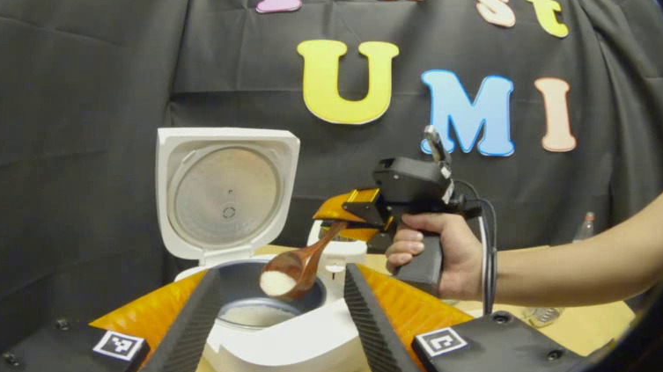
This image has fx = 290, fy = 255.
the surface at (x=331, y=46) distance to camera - 87.7 centimeters.
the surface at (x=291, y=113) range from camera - 92.5 centimeters.
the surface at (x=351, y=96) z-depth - 91.2 centimeters.
